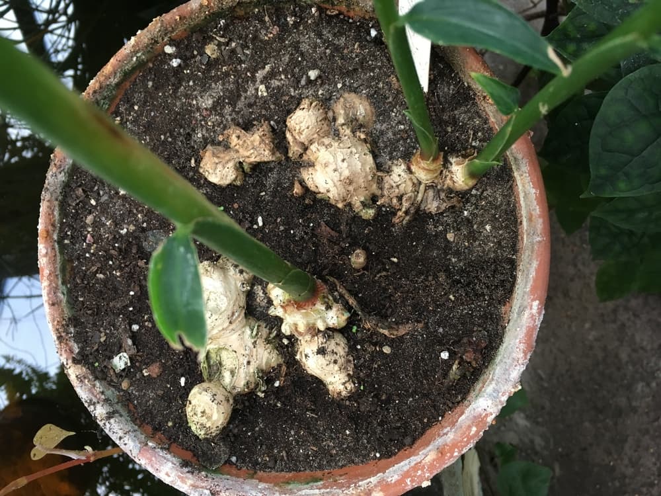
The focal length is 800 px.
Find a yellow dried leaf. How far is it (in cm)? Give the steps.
Location: (47, 440)
Endpoints: (30, 454), (63, 428)
Span in the image = √((63 - 30)² + (454 - 428)²) = 42 px
Physical span ≈ 2.9 cm
Depth = focal length × physical span / span in the image = 800 × 2.9 / 42 = 55.2 cm
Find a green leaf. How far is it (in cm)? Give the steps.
Location: (177, 291)
Endpoints: (170, 236), (180, 347)
Span in the image = √((180 - 170)² + (347 - 236)²) = 111 px
Physical span ≈ 4.5 cm
Depth = focal length × physical span / span in the image = 800 × 4.5 / 111 = 32.4 cm
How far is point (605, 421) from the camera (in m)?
0.72
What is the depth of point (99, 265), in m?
0.54
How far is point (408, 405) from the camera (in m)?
0.52
